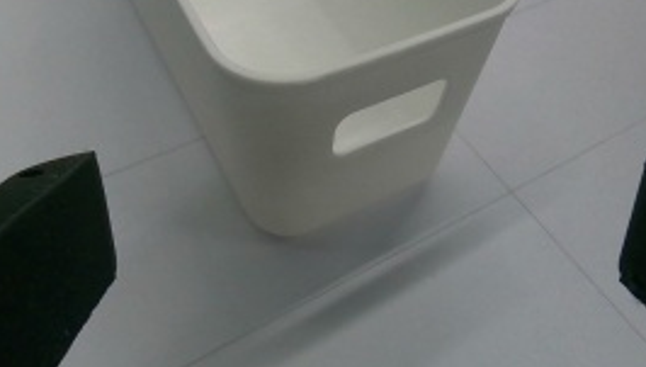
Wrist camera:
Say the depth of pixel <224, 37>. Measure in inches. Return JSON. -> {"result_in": 11.0}
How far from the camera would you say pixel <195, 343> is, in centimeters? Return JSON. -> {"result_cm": 18.7}
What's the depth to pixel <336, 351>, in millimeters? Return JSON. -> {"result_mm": 187}
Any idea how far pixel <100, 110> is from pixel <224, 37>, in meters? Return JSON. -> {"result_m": 0.073}
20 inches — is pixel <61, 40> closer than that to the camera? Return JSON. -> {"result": true}
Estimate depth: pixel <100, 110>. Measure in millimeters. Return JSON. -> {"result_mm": 249}
